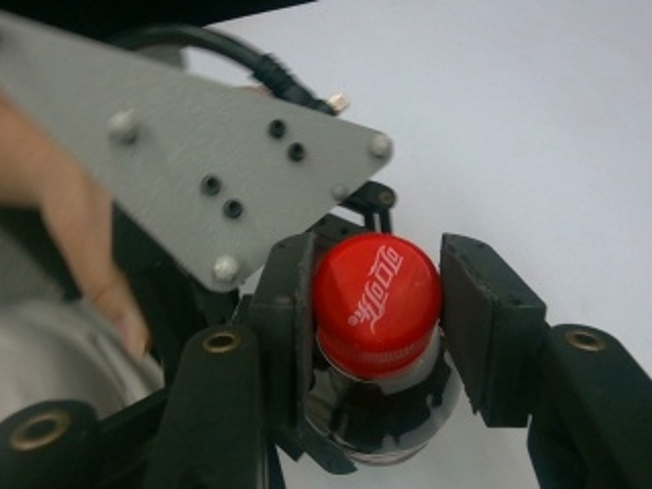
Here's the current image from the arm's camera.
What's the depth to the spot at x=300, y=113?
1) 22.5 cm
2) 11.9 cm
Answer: 2
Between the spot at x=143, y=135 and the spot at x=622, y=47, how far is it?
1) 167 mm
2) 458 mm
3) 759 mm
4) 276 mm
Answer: 2
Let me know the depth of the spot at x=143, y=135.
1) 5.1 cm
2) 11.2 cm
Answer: 2
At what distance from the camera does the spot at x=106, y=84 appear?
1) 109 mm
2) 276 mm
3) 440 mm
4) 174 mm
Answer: 1
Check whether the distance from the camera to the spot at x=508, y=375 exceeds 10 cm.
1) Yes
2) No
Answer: 2
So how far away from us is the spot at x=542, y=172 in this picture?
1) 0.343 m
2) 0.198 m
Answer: 1
